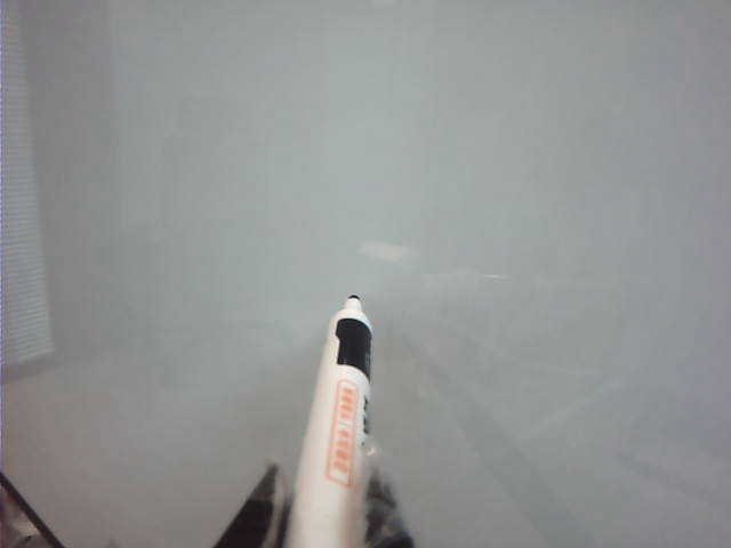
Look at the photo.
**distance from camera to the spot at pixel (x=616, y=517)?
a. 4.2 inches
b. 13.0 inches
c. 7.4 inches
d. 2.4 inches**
c

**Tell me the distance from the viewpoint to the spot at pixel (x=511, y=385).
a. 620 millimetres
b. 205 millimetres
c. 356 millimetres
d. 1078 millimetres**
b

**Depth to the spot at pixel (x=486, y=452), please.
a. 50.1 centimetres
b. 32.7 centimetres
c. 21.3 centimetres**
c

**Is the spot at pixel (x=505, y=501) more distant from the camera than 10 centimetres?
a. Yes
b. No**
a

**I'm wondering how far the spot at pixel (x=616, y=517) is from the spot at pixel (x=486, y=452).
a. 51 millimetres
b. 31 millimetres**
a

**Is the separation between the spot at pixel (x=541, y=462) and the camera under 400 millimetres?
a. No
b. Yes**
b

